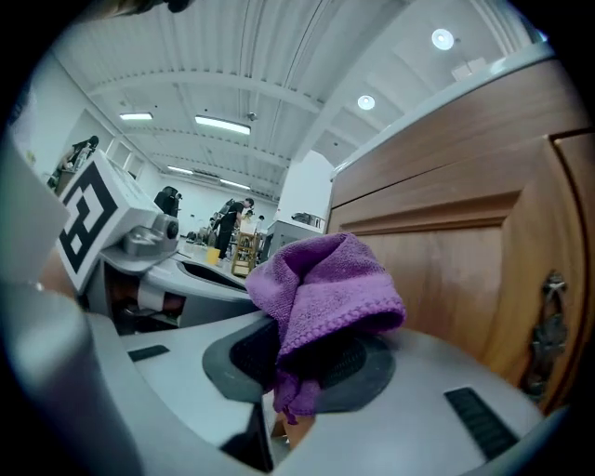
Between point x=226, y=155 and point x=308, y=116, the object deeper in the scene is point x=226, y=155.
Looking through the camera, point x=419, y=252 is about 0.09 meters away.
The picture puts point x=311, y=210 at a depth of 3.60 meters.
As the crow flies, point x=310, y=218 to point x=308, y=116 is 1.91 meters.
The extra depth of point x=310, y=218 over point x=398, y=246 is 2.52 meters.
